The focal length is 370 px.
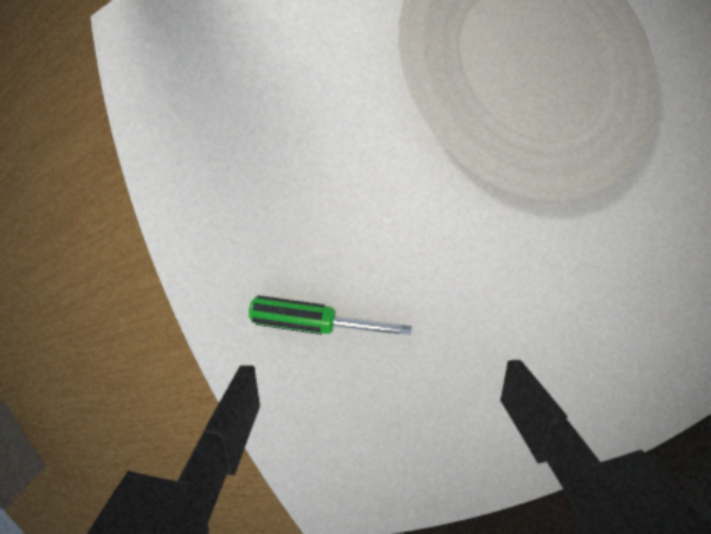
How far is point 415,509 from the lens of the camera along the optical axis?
0.41 meters

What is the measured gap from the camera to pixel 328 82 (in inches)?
11.25

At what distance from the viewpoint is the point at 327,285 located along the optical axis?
33.5cm

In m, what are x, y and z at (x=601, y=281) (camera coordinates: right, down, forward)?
(0.253, 0.015, 0.316)

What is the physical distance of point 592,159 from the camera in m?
0.27

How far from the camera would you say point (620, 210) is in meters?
0.29

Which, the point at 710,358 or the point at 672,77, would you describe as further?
the point at 710,358

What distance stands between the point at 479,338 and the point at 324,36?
0.32 m

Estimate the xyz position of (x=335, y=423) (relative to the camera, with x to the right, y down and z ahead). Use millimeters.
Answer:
(-22, 173, 378)

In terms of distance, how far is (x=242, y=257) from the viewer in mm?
333

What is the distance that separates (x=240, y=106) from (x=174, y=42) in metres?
0.11

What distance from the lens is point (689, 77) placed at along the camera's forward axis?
245mm

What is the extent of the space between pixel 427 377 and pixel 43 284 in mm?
1479

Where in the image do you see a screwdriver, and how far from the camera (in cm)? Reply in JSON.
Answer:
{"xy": [311, 317], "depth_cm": 31.6}

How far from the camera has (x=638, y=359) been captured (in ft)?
1.11

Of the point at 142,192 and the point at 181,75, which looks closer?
the point at 181,75

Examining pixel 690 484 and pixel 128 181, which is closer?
pixel 128 181

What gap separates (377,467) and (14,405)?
2219 millimetres
